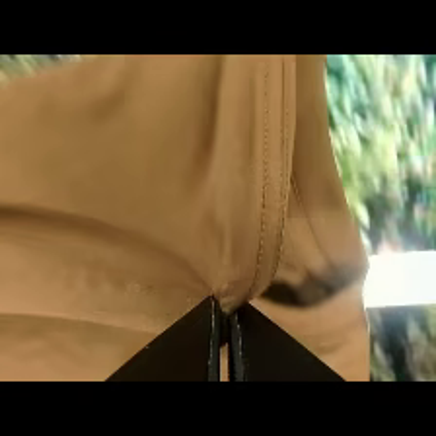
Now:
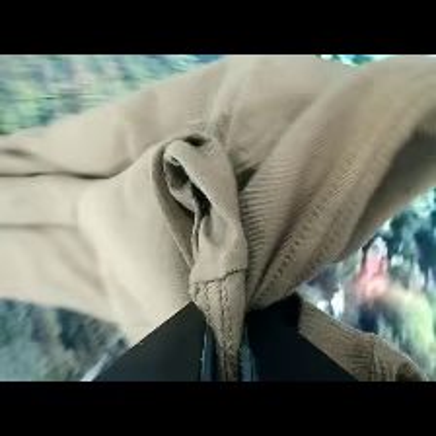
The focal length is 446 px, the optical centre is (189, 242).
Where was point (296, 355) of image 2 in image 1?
on the gripper
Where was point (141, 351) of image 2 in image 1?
on the gripper
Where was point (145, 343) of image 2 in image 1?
on the gripper
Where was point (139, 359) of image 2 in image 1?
on the gripper
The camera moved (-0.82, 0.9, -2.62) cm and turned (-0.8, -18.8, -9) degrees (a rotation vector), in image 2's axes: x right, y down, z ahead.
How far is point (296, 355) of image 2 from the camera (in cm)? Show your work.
Match in image 1: it moves with the camera, so can't triangulate
Depth ≈ 11.1 cm
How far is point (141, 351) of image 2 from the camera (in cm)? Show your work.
Match in image 1: it moves with the camera, so can't triangulate
Depth ≈ 11.3 cm
